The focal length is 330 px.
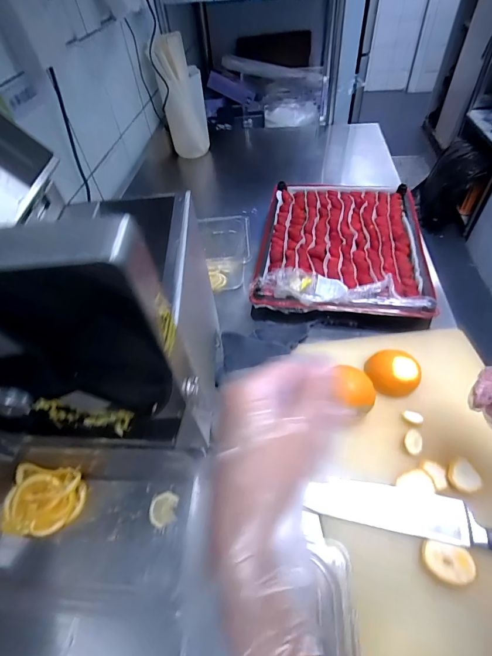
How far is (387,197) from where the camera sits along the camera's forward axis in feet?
2.63

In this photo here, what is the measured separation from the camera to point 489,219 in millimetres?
1637

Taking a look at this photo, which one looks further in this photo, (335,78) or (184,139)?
(335,78)

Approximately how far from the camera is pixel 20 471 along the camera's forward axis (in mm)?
476

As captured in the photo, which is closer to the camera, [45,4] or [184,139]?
[45,4]

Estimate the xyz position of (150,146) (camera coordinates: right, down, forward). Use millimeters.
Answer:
(-314, -597, 1095)

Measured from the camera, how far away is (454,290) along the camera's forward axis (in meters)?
1.75

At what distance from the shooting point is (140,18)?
0.84 metres

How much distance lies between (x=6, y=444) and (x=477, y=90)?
2.46 m

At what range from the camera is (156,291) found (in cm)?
23.2

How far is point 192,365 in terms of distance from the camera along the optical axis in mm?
650

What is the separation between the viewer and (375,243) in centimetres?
70.1

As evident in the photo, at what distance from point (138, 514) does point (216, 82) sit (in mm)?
1673

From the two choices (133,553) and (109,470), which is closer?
(133,553)

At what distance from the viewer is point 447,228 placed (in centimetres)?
190.9

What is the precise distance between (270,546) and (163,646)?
1.124ft

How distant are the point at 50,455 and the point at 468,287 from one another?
1964 millimetres

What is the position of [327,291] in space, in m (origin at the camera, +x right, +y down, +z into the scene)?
(0.149, -0.067, 0.612)

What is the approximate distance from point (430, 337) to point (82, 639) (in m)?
0.65

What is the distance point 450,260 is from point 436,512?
1.78 meters

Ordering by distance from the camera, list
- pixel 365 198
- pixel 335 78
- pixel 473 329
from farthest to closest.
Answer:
1. pixel 473 329
2. pixel 335 78
3. pixel 365 198

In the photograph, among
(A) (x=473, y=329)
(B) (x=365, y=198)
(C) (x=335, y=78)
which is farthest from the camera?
(A) (x=473, y=329)

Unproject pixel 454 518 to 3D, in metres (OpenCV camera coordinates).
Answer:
(0.256, 0.234, 0.410)
